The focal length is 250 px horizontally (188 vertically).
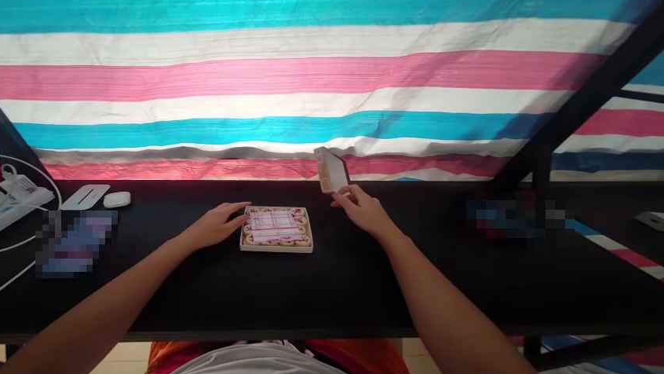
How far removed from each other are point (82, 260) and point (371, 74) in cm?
62.6

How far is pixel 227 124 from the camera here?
0.453 m

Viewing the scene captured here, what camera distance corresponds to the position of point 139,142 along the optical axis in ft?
1.424

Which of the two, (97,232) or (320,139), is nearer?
(97,232)

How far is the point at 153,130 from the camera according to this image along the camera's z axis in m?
0.414

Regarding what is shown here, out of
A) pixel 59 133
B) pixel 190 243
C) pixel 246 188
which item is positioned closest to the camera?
pixel 190 243

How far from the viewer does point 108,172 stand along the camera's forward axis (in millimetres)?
471

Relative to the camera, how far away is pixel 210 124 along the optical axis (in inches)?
17.48

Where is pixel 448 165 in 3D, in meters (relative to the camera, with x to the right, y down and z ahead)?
(0.270, -0.071, 0.726)

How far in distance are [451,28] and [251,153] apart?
435mm

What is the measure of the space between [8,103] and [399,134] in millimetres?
763

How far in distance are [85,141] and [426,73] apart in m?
0.687

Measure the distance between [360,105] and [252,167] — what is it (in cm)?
27.9

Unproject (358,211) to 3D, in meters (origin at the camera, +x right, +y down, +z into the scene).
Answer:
(0.040, 0.053, 0.448)

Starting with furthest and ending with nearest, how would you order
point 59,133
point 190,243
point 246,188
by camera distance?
1. point 246,188
2. point 59,133
3. point 190,243

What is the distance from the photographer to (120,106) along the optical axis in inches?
13.80

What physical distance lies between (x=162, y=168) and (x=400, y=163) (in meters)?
0.568

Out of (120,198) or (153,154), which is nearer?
(120,198)

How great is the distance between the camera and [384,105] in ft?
1.736

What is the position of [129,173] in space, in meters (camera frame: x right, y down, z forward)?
(-0.478, -0.040, 0.493)

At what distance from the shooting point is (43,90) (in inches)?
11.67

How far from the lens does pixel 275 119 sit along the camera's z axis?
47.2 centimetres

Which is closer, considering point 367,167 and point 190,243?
point 190,243
